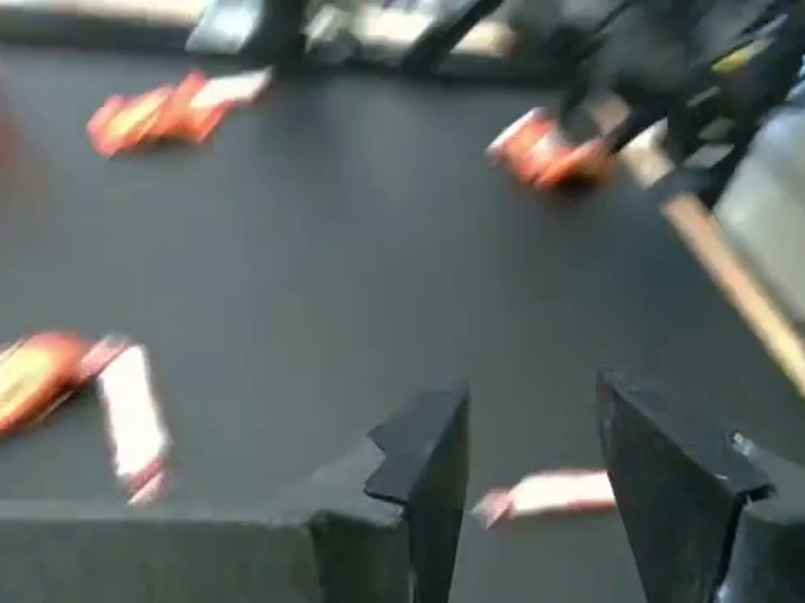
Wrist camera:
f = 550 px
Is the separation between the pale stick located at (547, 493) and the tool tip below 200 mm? Yep
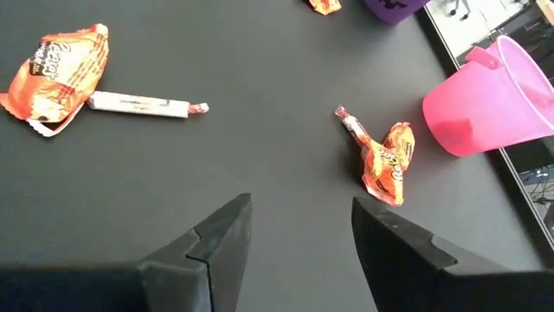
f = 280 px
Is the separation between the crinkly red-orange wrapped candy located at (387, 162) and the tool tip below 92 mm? Nope
